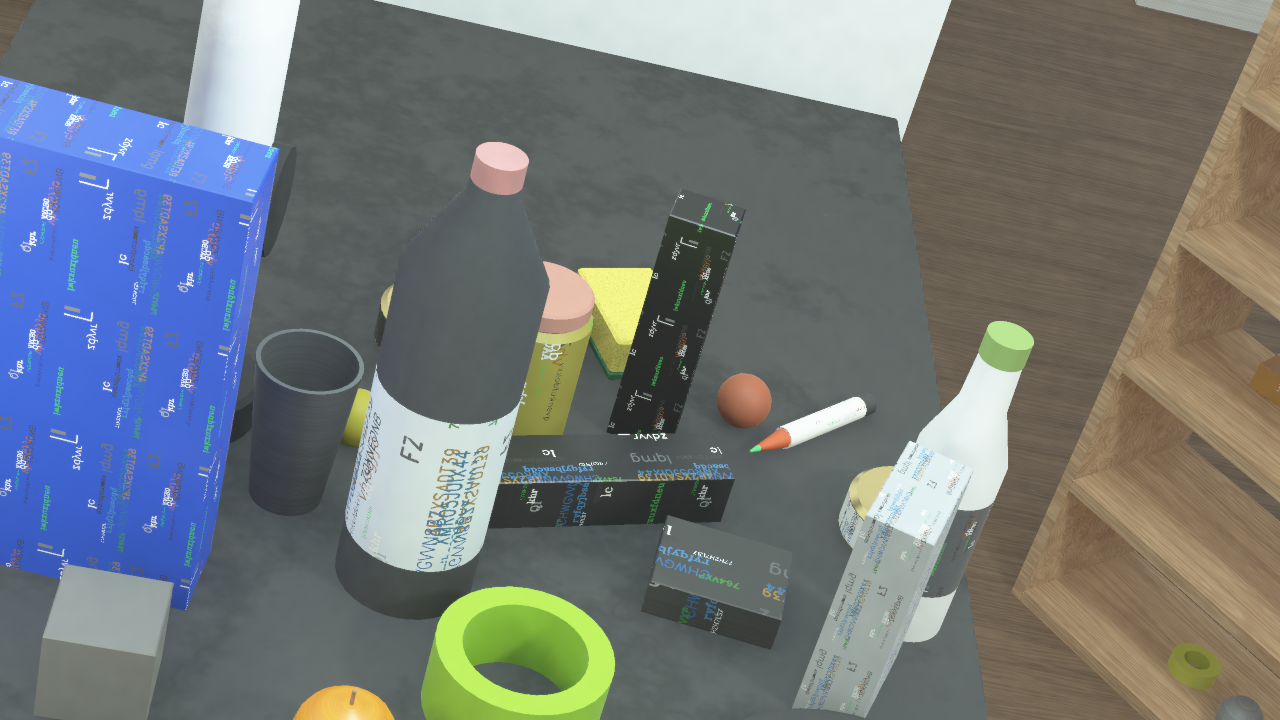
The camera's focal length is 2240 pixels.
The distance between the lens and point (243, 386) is 4.8 feet.
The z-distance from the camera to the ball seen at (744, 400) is 5.3 feet.
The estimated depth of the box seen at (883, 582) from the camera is 4.4 feet.
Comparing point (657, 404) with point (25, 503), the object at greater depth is point (657, 404).
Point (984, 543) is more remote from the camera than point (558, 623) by 4.8 feet.
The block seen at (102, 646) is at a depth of 4.0 feet.
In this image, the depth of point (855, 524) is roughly 5.0 feet.
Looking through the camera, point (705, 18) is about 6.7 feet away.
